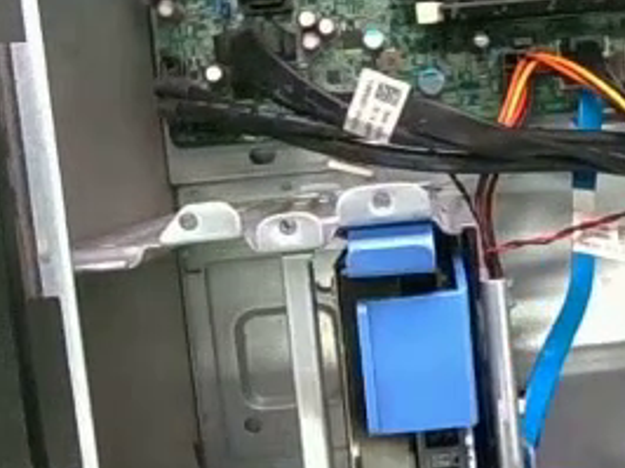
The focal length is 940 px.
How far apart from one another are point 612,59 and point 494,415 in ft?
0.49

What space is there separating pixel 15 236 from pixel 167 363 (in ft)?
0.48

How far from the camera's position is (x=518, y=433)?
0.623 feet

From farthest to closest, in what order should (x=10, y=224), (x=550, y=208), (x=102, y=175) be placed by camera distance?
(x=550, y=208), (x=102, y=175), (x=10, y=224)

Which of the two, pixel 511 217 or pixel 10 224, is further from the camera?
pixel 511 217

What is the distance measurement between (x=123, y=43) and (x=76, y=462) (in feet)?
0.46

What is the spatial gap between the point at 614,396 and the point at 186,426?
0.498 feet

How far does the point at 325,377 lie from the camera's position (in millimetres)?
187

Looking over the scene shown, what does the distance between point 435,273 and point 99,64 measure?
0.12 metres

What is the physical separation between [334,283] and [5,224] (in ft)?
0.20

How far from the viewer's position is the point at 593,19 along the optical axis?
0.30 metres

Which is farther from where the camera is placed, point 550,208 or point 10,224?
point 550,208

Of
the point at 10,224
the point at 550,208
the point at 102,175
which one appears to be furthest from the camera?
the point at 550,208

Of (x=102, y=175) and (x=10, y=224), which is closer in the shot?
(x=10, y=224)

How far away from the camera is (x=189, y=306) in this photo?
343 millimetres

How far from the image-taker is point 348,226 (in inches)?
6.98

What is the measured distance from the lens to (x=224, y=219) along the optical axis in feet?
0.58

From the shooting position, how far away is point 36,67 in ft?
0.56

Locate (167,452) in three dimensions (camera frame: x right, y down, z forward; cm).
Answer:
(-4.3, 6.6, 29.7)

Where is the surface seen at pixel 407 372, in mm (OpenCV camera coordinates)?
(18, 26, 178)

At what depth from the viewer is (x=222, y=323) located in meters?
0.34

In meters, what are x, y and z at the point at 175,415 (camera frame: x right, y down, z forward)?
(-0.043, 0.058, 0.310)

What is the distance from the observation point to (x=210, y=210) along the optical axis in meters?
0.18
